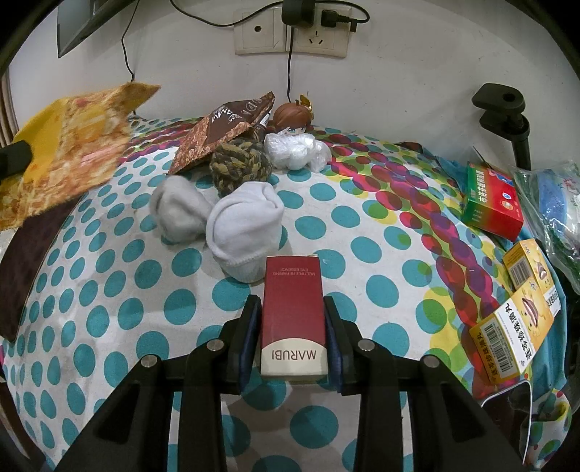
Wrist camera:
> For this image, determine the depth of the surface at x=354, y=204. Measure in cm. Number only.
19.0
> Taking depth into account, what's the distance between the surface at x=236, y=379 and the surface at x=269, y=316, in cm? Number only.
3.6
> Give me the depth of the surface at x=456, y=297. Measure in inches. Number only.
5.1
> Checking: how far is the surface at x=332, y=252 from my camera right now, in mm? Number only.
156
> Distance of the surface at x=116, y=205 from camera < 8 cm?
No
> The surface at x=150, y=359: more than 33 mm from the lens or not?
Yes
